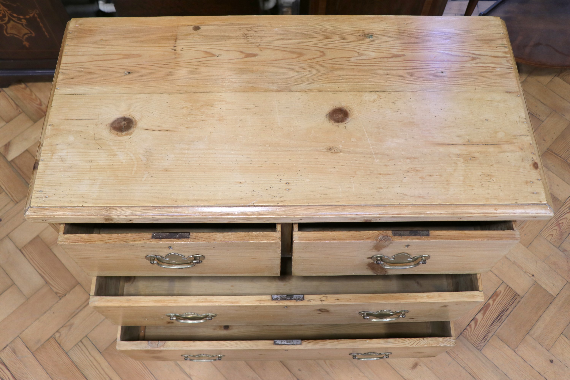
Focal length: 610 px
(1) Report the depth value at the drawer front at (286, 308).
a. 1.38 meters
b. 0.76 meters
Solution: a
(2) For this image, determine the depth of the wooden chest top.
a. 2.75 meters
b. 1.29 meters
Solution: b
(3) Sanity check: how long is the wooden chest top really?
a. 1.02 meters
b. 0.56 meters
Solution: a
